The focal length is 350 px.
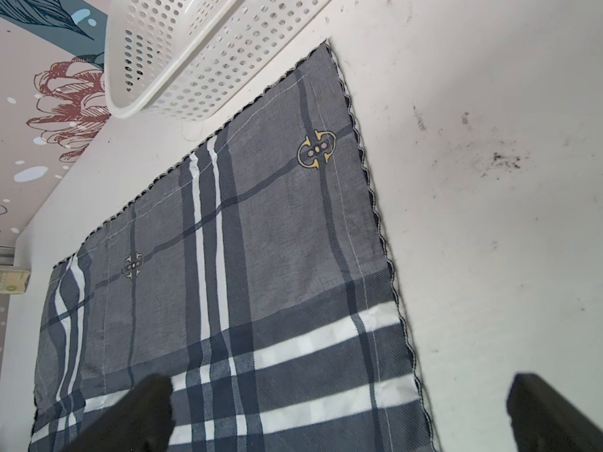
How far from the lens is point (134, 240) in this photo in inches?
19.06

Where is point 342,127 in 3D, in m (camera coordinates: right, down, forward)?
(0.036, -0.078, 0.290)

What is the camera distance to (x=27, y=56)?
0.569m

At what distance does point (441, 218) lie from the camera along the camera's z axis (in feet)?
0.744

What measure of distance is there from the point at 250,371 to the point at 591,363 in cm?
24.3

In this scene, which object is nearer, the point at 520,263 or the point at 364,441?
the point at 520,263

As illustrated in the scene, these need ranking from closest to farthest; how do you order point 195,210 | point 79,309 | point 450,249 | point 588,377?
point 588,377 → point 450,249 → point 195,210 → point 79,309

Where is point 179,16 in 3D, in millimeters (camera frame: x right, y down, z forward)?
(-162, -264, 470)

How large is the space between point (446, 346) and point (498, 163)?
110 millimetres

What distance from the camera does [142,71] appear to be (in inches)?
16.92

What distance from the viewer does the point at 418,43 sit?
0.835 ft

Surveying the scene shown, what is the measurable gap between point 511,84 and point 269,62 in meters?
0.248

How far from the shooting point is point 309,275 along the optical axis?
29.2cm

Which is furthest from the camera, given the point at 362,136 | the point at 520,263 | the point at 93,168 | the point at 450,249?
the point at 93,168

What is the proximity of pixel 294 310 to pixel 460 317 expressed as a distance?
13.1 centimetres

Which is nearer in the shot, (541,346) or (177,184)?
(541,346)

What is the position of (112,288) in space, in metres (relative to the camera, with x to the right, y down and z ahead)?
(-0.245, 0.073, 0.500)

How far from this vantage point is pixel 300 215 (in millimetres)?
308

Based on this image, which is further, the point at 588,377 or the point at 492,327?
the point at 492,327

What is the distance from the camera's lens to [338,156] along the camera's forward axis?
28.9 centimetres

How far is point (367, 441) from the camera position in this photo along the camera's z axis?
0.240m

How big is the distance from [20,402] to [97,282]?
0.874 ft

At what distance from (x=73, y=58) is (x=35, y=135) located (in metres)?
0.193
